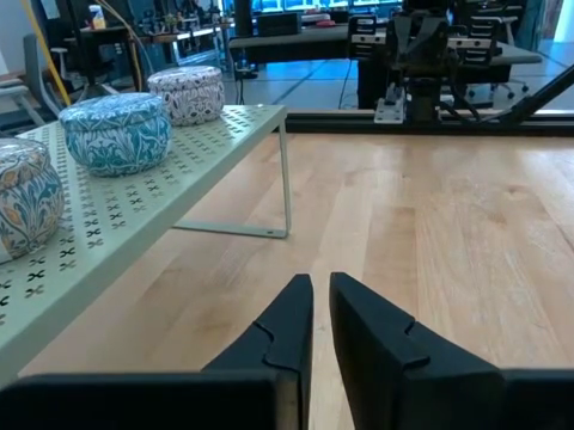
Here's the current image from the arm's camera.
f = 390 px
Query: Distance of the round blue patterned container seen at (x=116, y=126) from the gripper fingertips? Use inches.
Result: 6.3 inches.
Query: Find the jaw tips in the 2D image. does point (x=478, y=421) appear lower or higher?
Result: Lower.
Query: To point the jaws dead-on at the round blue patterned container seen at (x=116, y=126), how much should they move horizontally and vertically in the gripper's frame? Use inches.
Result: 4.0 inches to the left / 1.2 inches up.
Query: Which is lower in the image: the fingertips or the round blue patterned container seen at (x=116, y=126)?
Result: The fingertips.
